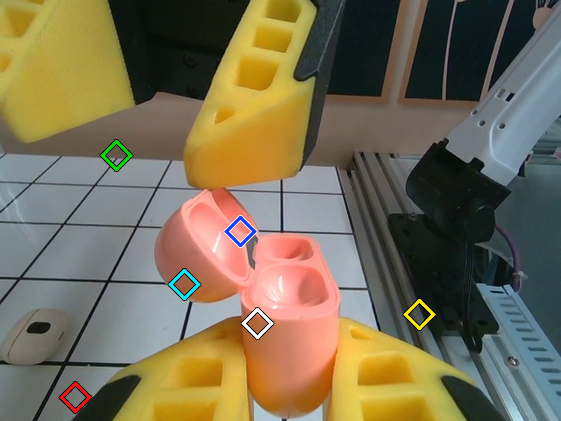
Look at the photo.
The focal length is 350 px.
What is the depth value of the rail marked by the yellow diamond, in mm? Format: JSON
{"answer_mm": 375}
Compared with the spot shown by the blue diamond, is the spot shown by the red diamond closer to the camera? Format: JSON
{"answer": false}
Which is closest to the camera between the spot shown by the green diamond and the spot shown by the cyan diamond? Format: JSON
{"answer": "spot shown by the cyan diamond"}
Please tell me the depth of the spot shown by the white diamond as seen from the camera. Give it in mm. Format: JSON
{"answer_mm": 67}
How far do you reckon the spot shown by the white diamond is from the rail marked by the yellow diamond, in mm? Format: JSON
{"answer_mm": 357}
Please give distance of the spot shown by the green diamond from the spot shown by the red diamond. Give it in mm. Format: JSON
{"answer_mm": 505}
